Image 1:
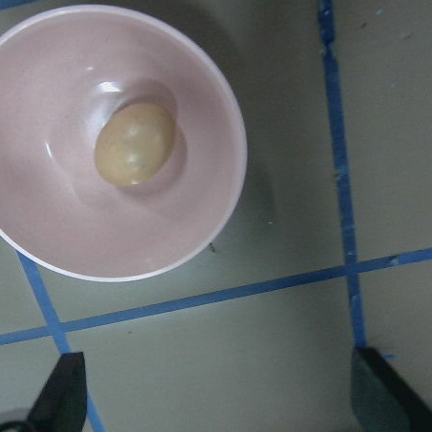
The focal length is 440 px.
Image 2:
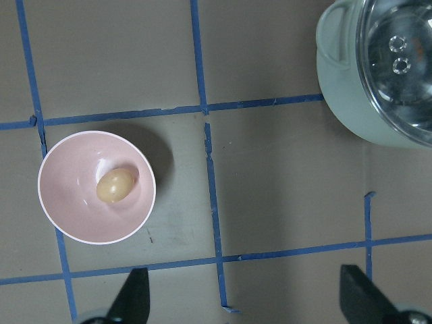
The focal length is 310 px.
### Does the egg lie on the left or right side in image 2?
left

